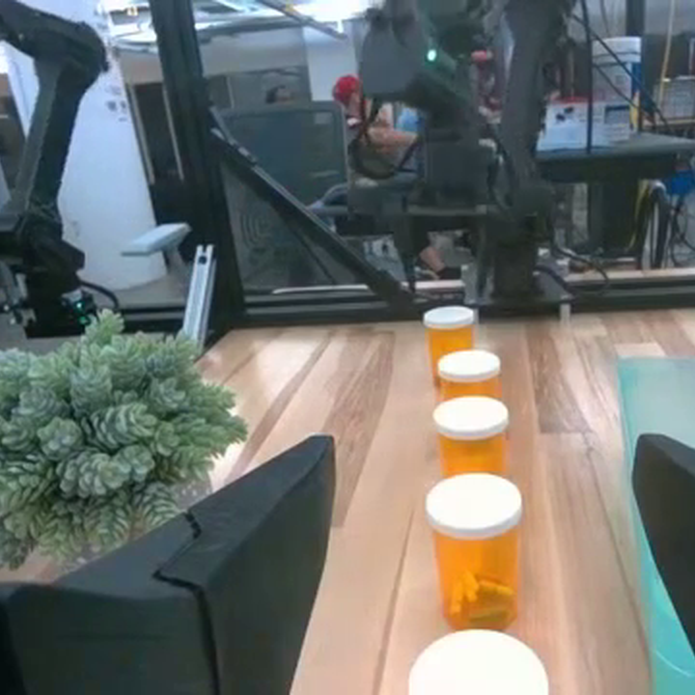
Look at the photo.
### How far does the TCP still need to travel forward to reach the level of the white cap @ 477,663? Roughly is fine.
3in

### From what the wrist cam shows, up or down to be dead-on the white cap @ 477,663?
down

